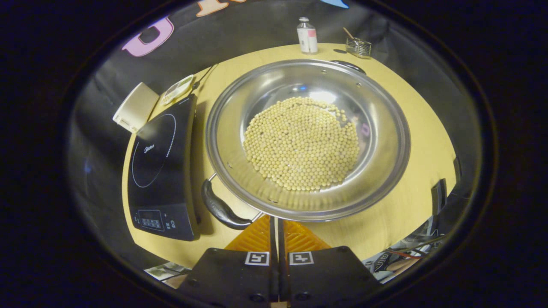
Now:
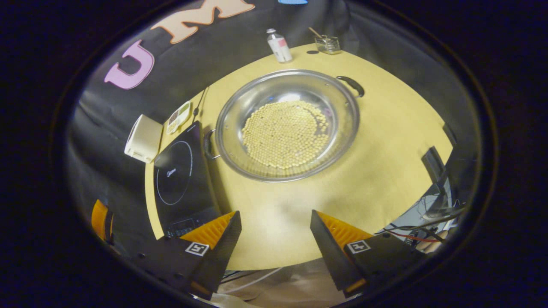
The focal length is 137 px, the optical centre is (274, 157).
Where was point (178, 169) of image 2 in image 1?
[156, 146]
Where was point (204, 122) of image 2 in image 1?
[202, 97]
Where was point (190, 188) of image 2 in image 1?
[164, 173]
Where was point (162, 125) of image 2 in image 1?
[158, 95]
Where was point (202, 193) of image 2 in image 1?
[175, 182]
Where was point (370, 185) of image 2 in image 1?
[378, 207]
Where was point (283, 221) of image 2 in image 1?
hidden
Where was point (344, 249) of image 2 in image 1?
on the gripper
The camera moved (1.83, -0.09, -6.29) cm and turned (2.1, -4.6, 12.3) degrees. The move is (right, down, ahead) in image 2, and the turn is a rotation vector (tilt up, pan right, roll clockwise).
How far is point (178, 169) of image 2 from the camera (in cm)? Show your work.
Match in image 1: (156, 146)
Lens distortion: too large to triangulate
Estimated depth ≈ 30.5 cm
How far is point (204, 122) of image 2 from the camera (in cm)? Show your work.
Match in image 1: (202, 97)
Lens distortion: too large to triangulate
Estimated depth ≈ 41.5 cm
